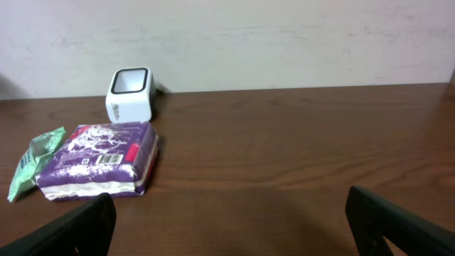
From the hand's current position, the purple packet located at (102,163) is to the left.
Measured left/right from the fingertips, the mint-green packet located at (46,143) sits 28.8 cm to the left.
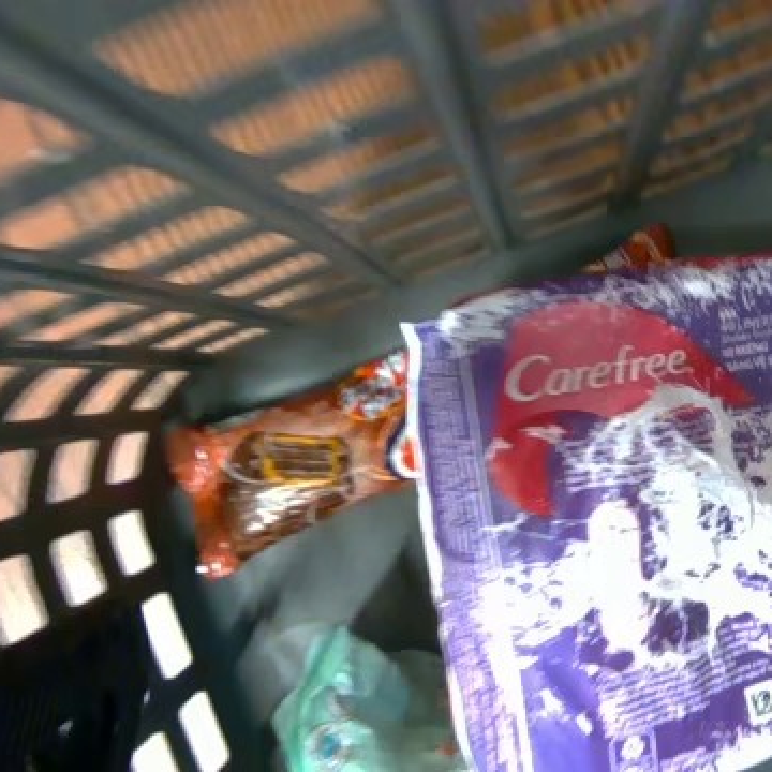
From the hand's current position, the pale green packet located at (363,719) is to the left.
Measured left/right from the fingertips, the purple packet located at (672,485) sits 4.1 cm to the right.
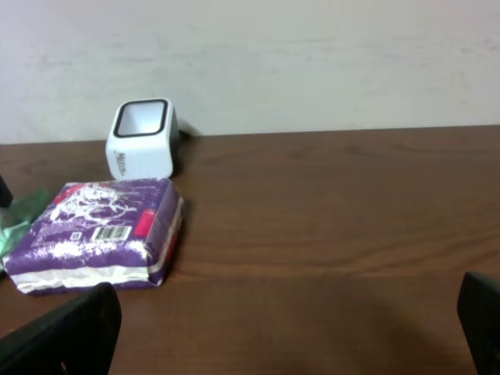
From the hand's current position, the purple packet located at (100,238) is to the left.
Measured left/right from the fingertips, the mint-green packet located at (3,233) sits 27.1 cm to the left.
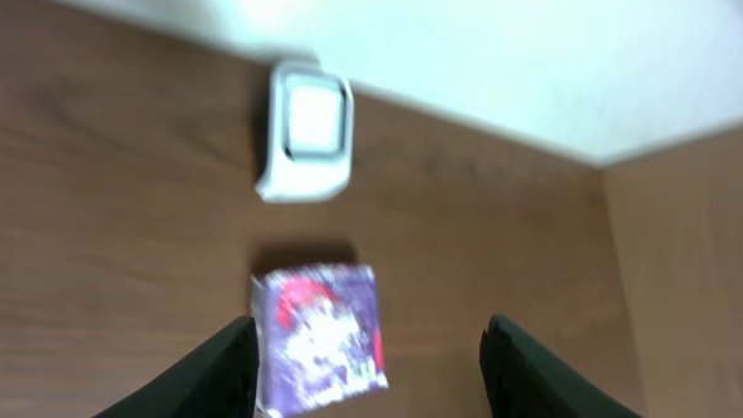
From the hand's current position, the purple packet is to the left.
